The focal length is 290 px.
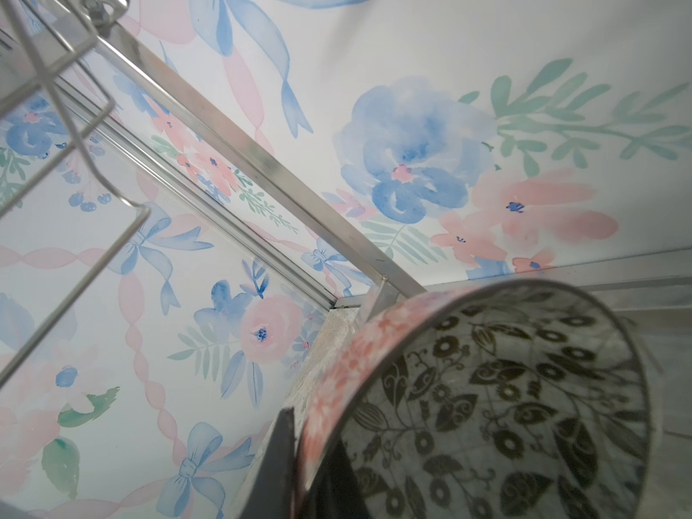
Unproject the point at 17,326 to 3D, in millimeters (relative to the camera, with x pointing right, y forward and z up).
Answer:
(-519, 391, -100)

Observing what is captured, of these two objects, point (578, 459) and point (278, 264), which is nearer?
point (578, 459)

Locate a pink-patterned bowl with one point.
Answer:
(498,405)

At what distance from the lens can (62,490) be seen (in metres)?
0.39

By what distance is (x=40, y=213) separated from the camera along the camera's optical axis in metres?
0.43

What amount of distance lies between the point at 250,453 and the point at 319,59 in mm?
619

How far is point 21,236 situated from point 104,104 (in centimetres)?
25.4

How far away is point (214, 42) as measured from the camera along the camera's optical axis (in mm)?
277

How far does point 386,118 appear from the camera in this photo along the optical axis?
25.9cm

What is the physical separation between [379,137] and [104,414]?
1.902 ft

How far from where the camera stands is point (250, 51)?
268 millimetres

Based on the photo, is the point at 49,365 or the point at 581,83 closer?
the point at 581,83

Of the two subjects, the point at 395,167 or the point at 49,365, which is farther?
the point at 49,365

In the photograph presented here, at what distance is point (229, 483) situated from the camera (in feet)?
1.71

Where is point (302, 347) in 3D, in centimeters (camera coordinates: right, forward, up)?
(-10.2, 63.9, -18.3)

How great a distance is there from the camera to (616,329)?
10.4 centimetres

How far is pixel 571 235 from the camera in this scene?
26.6 centimetres

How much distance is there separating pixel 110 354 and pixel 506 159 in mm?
613
